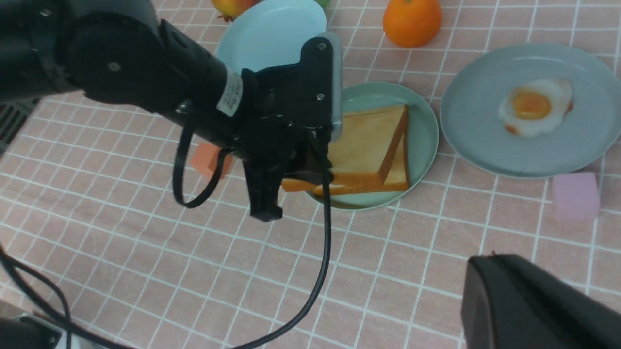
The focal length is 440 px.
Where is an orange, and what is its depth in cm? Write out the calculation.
Position in the image: (413, 16)
Edges: (383, 23), (440, 23)
Size in the image = 440 - 383 = 57 px
Actual size ~ 7.5 cm
Distance = focal length * actual size / size in the image = 440 * 7.5 / 57 = 57.9 cm
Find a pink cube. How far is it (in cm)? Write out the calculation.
Position in the image: (574, 185)
Edges: (573, 173), (577, 219)
Size in the image = sqrt((577 - 573)**2 + (219 - 173)**2) = 46 px
Actual size ~ 4.5 cm
Distance = focal length * actual size / size in the image = 440 * 4.5 / 46 = 43.0 cm
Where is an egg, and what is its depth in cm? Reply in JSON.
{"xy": [535, 107], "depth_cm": 49.4}
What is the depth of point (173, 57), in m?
0.278
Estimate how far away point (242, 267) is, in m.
0.535
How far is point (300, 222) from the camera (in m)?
0.537
